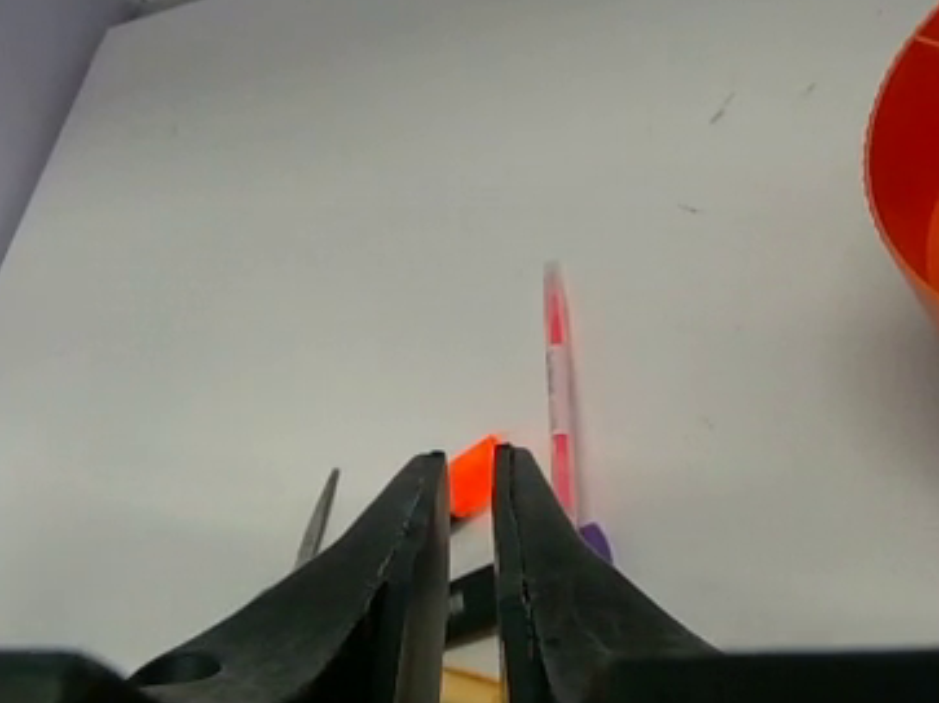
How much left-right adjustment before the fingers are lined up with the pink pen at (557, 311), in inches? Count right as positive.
1.2
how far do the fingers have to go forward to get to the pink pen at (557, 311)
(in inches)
9.5
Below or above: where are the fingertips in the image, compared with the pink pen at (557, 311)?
below
